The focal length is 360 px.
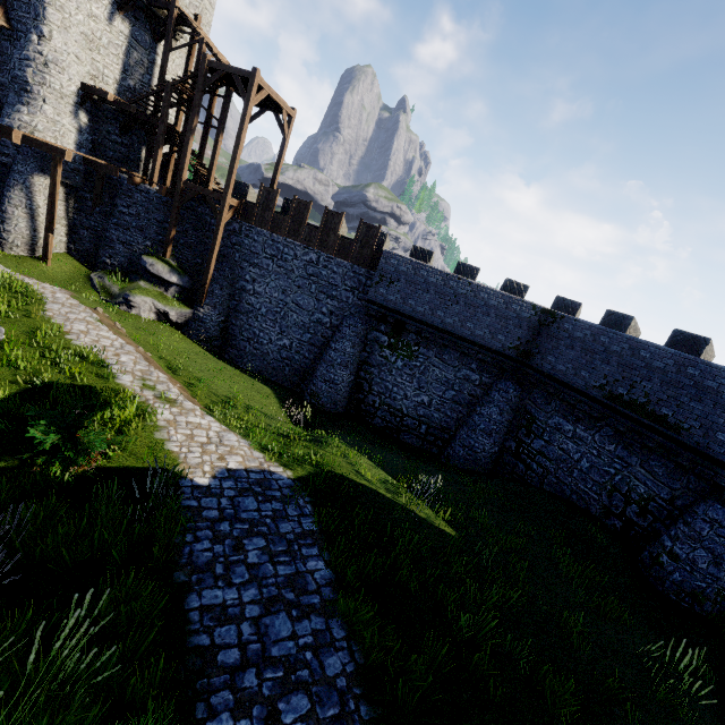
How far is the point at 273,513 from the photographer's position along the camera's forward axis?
26.5ft

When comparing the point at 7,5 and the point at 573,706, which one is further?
the point at 7,5

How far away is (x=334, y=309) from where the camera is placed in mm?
19609

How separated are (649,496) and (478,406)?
281 inches

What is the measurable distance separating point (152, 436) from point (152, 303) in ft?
43.4

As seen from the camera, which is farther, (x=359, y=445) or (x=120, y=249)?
(x=120, y=249)

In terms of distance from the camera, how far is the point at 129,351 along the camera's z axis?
12859 millimetres

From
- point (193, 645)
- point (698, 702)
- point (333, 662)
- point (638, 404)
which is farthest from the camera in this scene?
point (638, 404)

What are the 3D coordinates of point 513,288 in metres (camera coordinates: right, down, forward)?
(8.52, -4.18, 20.42)

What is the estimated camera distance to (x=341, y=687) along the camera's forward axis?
5328 mm

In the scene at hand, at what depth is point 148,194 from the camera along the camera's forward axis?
811 inches

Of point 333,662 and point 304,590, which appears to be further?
point 304,590

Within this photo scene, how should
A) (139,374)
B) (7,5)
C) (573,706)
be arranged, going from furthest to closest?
(7,5) > (139,374) > (573,706)

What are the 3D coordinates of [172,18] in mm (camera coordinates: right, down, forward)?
(-10624, -19250, 20297)

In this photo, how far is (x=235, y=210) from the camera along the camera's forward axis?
1997 centimetres

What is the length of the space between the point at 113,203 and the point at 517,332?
2343cm

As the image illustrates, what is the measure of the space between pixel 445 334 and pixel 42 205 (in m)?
22.2

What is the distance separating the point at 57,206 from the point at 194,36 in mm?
13234

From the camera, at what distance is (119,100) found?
20219 millimetres

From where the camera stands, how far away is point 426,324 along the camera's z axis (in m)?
17.9

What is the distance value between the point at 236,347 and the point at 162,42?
19.8 meters

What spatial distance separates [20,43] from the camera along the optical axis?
1809cm

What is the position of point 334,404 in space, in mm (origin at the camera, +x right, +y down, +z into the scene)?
(-1457, 2230, 19031)
